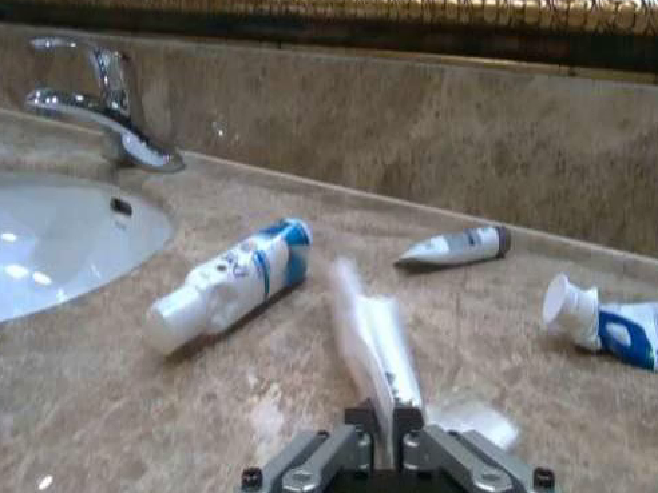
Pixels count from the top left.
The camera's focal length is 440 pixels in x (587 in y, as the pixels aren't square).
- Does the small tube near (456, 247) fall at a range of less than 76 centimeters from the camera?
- yes
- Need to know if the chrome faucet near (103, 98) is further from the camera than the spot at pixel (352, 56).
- yes
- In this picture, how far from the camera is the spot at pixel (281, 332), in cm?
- Approximately 31.6 centimeters.
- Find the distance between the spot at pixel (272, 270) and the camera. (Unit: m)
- About 0.333 meters.
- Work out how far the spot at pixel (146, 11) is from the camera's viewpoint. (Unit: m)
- I'd say 0.669 meters.
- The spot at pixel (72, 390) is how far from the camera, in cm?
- Somewhere near 26.8 centimeters.
